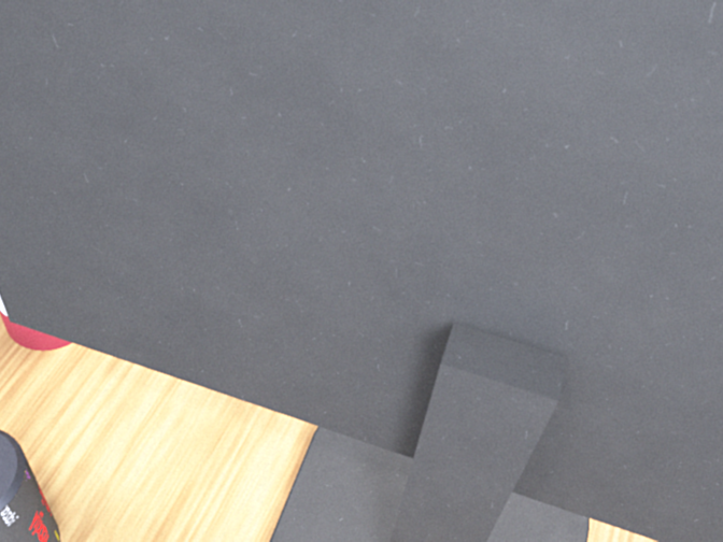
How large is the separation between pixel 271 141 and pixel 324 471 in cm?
35.3

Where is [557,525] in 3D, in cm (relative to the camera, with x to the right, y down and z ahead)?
(14.6, 18.9, 63.1)

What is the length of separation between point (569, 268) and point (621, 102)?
86mm

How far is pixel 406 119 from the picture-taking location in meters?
0.325

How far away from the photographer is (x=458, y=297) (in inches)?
15.41

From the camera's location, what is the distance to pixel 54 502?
0.617 metres

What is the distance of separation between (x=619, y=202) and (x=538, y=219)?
0.108 ft

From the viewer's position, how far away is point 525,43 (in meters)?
0.286

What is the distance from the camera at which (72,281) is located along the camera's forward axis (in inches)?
19.24

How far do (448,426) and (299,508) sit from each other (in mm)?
236

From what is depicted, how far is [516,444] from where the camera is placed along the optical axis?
417 millimetres

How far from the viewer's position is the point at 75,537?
60.2 centimetres

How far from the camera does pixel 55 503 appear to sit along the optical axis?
61.6cm

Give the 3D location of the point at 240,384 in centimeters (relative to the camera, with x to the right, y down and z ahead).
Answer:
(-7.4, 7.0, 51.5)

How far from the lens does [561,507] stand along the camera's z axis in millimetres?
500

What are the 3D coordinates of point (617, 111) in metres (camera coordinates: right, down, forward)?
(0.088, -0.055, 0.294)
